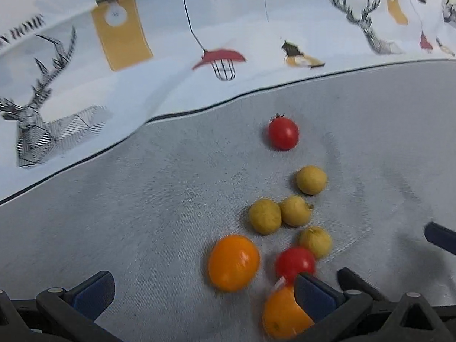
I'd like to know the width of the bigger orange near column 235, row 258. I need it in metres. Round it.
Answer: Looks like 0.03 m.
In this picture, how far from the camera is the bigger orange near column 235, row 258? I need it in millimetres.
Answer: That's 181 mm.
